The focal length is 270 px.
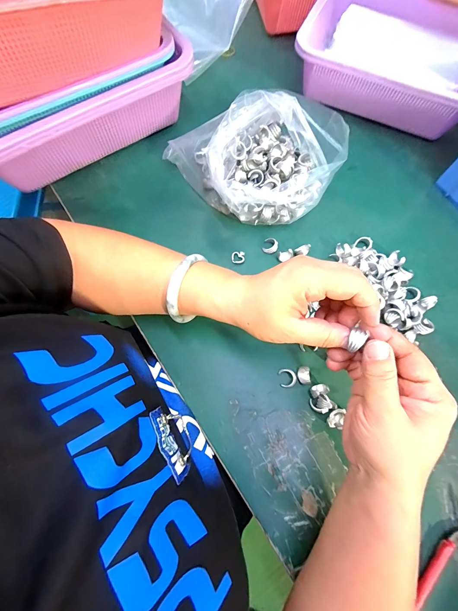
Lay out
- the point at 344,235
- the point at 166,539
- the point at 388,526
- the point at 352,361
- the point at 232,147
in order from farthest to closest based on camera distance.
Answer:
1. the point at 344,235
2. the point at 232,147
3. the point at 352,361
4. the point at 388,526
5. the point at 166,539

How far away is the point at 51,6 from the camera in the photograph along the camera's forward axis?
23.1cm

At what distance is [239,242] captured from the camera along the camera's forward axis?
0.355 metres

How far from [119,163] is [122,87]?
9.9 centimetres

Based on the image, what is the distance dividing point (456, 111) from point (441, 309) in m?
0.260

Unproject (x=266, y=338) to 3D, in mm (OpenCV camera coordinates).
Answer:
(31, 27, 225)

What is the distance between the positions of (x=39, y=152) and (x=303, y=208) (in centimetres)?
31.5

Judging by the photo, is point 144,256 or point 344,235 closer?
point 144,256

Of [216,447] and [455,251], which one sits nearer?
[216,447]

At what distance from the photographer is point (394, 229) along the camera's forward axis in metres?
0.365

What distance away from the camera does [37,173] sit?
13.17 inches

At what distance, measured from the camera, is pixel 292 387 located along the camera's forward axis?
294 millimetres

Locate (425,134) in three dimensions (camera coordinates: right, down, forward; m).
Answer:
(0.284, -0.248, 0.395)

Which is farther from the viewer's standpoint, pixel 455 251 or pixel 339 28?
pixel 339 28

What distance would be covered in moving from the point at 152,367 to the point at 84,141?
0.286m

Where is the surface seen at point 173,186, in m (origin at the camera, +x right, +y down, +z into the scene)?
(-0.076, -0.164, 0.376)

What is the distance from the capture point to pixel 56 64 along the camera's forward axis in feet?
0.938

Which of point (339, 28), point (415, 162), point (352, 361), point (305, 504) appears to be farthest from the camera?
point (339, 28)

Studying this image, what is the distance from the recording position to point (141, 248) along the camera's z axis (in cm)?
26.1

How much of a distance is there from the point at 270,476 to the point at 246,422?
0.175ft

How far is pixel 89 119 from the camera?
1.012ft

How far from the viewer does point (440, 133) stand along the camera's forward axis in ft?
1.272

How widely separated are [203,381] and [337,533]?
169mm
